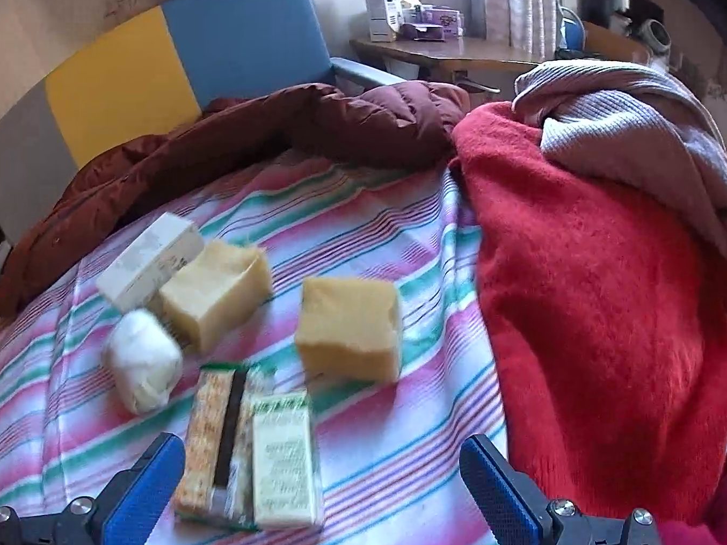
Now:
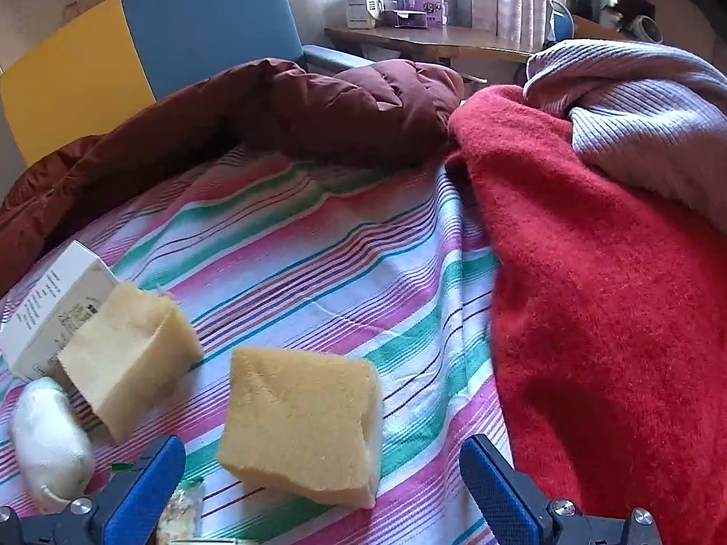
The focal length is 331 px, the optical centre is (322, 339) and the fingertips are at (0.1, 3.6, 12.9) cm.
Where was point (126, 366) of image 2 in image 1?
[221, 292]
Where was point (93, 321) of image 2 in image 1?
[189, 266]
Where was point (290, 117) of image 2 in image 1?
[331, 131]
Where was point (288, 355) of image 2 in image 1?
[342, 282]
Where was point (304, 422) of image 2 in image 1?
[352, 315]
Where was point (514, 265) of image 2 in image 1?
[489, 229]
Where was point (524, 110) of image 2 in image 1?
[506, 123]
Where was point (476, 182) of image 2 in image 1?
[467, 177]
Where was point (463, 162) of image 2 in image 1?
[459, 164]
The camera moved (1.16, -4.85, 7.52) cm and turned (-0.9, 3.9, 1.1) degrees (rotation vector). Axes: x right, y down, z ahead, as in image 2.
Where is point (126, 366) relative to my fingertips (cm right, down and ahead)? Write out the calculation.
Same point in image 1: (221, 292)
Lens distortion: too large to triangulate
Depth by eye ≈ 13.9 cm
Right of the camera ≈ -9.4 cm
Down from the camera ≈ 1.3 cm
From the fingertips = (right, down, depth) - fingertips = (-9.4, 1.3, 13.9) - (0.1, 3.6, 12.9) = (-9.5, -2.3, 1.0) cm
Between the fingers? no
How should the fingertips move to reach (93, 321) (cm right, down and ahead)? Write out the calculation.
Same point in image 1: (189, 266)
Lens distortion: too large to triangulate
Depth by eye ≈ 15.6 cm
Right of the camera ≈ -13.1 cm
Down from the camera ≈ -1.0 cm
From the fingertips = (right, down, depth) - fingertips = (-13.1, -1.0, 15.6) - (0.1, 3.6, 12.9) = (-13.2, -4.6, 2.7) cm
Between the fingers? no
